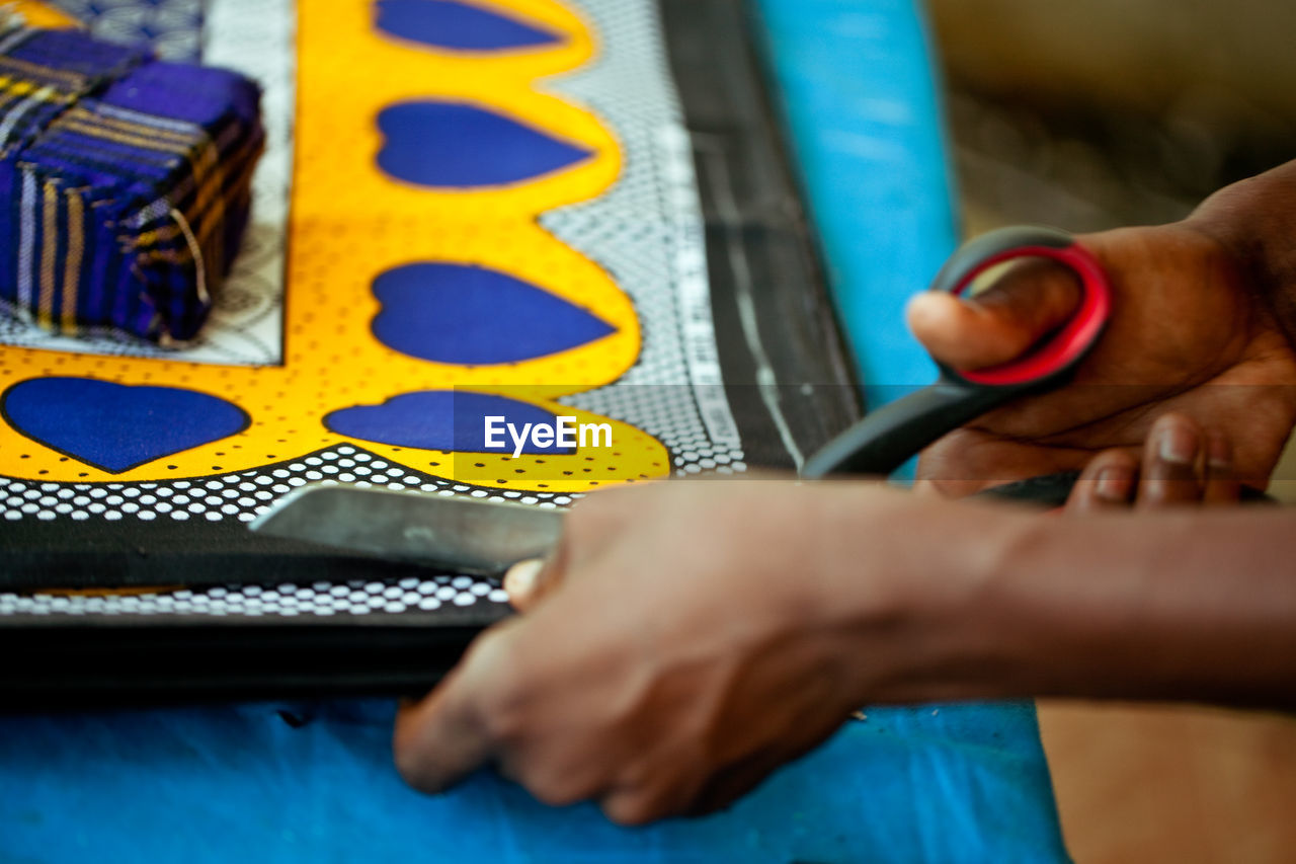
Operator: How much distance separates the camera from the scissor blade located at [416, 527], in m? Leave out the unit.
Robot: 0.394
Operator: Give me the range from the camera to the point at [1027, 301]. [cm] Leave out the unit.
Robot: 41.2
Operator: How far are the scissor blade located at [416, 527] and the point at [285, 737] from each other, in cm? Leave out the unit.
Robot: 6.5
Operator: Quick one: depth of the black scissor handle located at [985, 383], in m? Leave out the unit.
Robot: 0.411
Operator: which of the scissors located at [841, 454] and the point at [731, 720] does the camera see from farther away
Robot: scissors located at [841, 454]
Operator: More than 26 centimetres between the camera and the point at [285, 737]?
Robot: Yes
